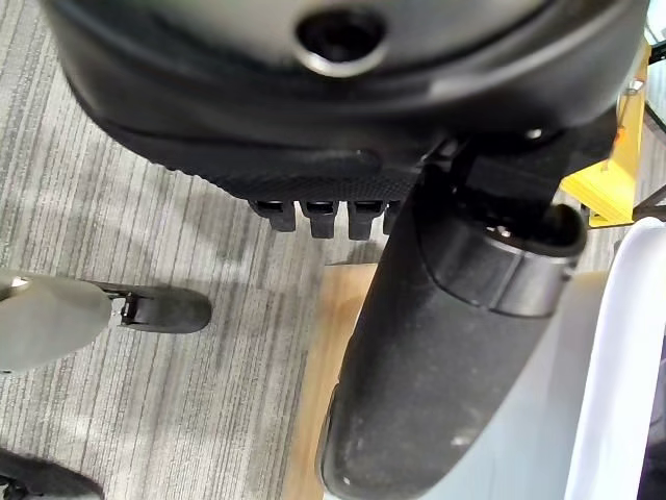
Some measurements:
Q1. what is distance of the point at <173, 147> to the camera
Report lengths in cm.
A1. 6.3 cm

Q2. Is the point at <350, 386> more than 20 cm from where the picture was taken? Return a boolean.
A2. false

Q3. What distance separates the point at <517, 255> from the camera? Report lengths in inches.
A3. 2.5 in

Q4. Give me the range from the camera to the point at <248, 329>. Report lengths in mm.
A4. 545 mm

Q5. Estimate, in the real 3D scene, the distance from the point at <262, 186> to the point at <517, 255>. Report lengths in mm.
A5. 69 mm

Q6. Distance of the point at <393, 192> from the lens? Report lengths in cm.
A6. 9.5 cm

